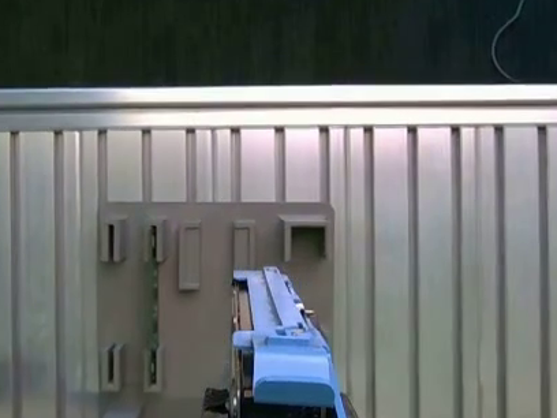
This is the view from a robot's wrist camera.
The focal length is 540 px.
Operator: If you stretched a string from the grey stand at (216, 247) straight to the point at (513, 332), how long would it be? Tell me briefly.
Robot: ~28.2 cm
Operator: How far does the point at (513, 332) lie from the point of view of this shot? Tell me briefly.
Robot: 50.8 cm, roughly.
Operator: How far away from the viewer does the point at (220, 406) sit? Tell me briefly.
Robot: About 13.7 cm.
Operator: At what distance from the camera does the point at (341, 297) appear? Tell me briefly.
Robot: Maybe 49.4 cm.
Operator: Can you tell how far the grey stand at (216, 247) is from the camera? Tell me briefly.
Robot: The depth is 47.3 cm.
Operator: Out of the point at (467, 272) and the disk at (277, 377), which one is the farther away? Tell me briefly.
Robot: The more distant is the point at (467, 272).
